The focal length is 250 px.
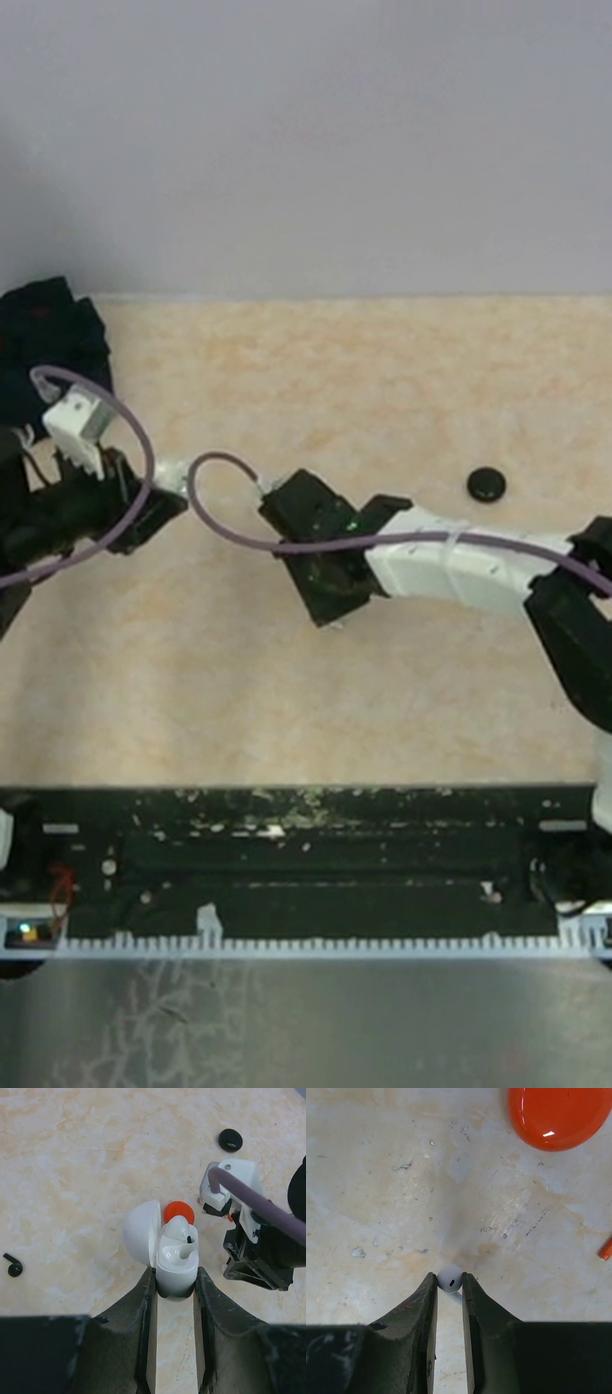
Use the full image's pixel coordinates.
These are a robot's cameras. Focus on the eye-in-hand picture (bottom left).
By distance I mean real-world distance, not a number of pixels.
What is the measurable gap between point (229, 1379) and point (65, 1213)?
1.099ft

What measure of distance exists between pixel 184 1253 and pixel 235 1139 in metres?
0.42

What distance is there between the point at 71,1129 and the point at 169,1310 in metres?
0.32

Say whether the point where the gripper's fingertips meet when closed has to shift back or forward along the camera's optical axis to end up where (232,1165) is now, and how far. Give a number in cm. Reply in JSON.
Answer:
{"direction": "forward", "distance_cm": 7.6}

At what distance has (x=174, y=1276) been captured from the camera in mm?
114

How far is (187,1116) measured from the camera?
48.3 cm

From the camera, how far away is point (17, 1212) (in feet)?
1.12

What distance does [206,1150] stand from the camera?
1.516 ft

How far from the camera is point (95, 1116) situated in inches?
16.95

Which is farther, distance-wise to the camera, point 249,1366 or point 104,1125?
point 104,1125

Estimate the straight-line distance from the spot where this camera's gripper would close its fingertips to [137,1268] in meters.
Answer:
0.21

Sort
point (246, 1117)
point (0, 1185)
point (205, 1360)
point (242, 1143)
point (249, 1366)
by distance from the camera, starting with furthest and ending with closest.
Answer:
point (246, 1117) → point (242, 1143) → point (0, 1185) → point (205, 1360) → point (249, 1366)

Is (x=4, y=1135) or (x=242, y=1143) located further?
(x=242, y=1143)

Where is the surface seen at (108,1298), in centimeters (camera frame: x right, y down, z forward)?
(-5.6, 7.4, 32.8)

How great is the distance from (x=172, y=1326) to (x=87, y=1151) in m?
0.29

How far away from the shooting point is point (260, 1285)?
30.5cm

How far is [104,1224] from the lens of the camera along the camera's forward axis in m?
0.36

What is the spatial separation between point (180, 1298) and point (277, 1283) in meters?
0.18

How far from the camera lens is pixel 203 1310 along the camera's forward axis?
96 mm

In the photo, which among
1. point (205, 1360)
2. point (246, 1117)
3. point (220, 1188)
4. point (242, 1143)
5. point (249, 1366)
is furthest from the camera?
point (246, 1117)

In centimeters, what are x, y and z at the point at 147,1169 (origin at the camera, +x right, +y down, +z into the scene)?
(-0.8, -11.7, 41.4)

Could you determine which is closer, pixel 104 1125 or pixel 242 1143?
pixel 104 1125

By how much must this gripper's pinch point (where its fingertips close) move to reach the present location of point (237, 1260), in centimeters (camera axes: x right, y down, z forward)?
(7.9, 0.2, 12.1)

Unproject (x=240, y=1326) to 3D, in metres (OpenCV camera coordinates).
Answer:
(0.024, 0.023, 0.066)

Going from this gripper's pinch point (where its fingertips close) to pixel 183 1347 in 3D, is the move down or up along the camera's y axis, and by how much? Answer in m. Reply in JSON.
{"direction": "down", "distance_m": 0.122}

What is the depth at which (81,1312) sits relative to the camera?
1.034 feet

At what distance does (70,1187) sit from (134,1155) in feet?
0.39
